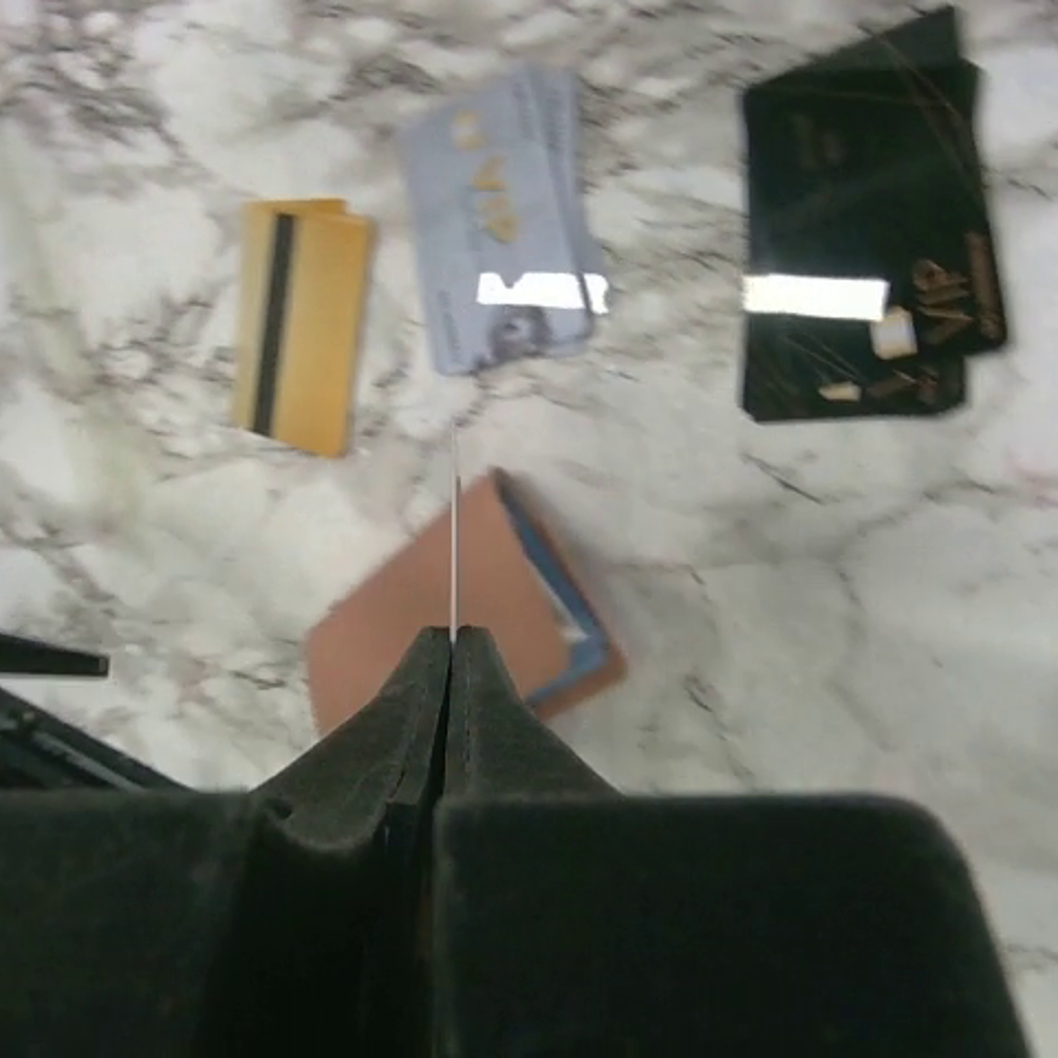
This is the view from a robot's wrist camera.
Which way in the image would the silvery-grey card located at <499, 214> need to slide to cover the gold striped card located at <305, 325>, left or right?
(A) left
(B) right

(A) left

To separate the silvery-grey card located at <499, 214> from the gold striped card located at <305, 325> by inserting the gripper between them, on which side of the silvery-grey card located at <499, 214> does it enter in the image, right or left?
(A) left
(B) right

(A) left

